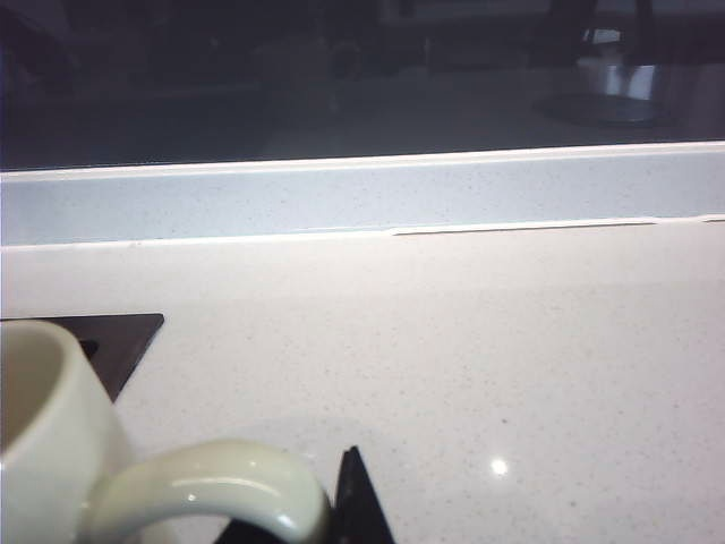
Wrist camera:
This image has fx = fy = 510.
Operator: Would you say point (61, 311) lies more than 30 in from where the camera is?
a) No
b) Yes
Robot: a
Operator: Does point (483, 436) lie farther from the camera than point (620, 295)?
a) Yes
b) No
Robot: b
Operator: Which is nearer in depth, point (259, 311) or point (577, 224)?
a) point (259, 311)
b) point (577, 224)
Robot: a
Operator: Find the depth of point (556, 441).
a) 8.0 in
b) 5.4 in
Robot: a
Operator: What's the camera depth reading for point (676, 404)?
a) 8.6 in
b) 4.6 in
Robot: a
